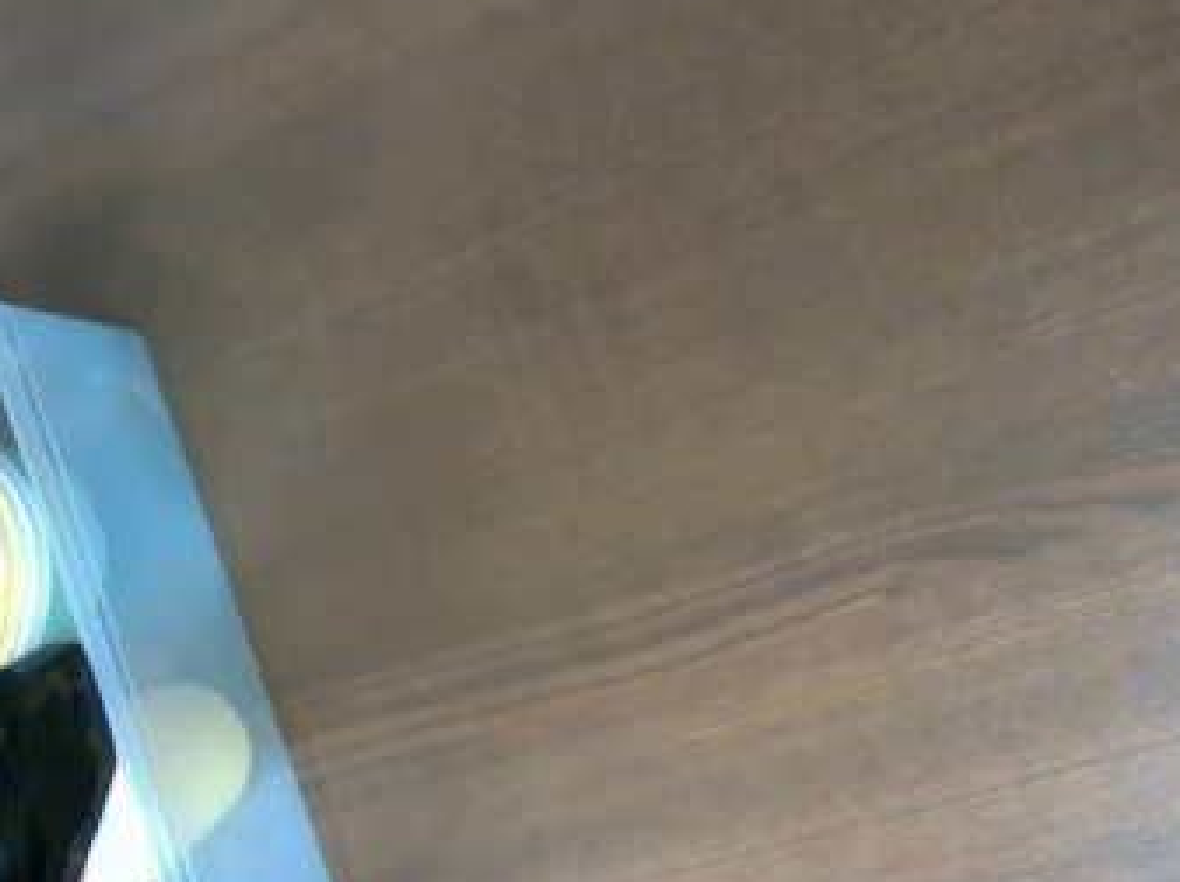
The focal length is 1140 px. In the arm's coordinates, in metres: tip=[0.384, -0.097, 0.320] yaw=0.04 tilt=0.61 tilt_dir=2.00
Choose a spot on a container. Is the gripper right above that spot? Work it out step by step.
Container: at (19, 379)
Spot straight below the gripper: (889, 498)
Gap right in the picture ≈ -0.302 m
Gap up in the picture ≈ 0.040 m
Picture right, in the arm's axes = (cos(yaw), sin(yaw)) = (cos(0.04), sin(0.04)) = (0.999, 0.040)
Picture up, in the arm's axes = (-sin(yaw), cos(yaw)) = (-0.040, 0.999)
Move = gap right × picture right + gap up × picture up = -0.302 × (0.999, 0.040) + 0.040 × (-0.040, 0.999) = (-0.303, 0.028) m
Goal = tip + move = (0.384, -0.097) + (-0.303, 0.028) = (0.081, -0.069) m
Distance to move = √((-0.303)² + 0.028²) = 0.304 m
Lined up (within 0.02 m)? 0.304 ≥ 0.02, so no
